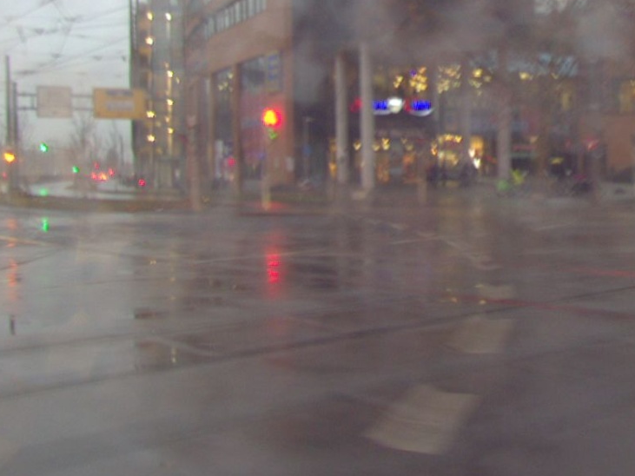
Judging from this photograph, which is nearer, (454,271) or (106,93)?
(454,271)

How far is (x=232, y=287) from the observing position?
1087cm

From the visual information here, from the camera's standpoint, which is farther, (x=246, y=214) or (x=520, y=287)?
(x=246, y=214)

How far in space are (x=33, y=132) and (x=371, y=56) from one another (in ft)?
78.4

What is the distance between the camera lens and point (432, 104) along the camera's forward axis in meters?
67.7

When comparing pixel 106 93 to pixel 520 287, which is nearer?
pixel 520 287

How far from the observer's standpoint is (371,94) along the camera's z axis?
5571 cm

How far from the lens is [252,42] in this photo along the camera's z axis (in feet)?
226

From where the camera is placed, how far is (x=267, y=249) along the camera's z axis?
16218 mm

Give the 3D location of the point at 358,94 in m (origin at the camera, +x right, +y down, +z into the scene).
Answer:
(3.23, -10.80, 66.50)

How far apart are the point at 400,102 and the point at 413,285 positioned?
5778 cm

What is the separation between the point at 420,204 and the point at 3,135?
110 feet

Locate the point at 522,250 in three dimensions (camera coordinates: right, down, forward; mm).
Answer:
(3510, 208, 14551)

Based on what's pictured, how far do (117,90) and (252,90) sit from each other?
11.6m

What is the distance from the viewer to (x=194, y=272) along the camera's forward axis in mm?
13026

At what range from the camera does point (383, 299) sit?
9.64m

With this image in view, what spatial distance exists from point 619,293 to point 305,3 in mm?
60289

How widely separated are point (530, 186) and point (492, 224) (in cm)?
2590

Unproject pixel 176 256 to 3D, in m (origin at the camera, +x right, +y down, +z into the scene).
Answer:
(-2.42, 0.30, 15.50)

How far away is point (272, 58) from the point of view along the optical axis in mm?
65241

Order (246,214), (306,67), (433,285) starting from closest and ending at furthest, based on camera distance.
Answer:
(433,285), (246,214), (306,67)

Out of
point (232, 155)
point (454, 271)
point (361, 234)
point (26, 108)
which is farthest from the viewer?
point (232, 155)

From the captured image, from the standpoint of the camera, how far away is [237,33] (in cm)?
7212
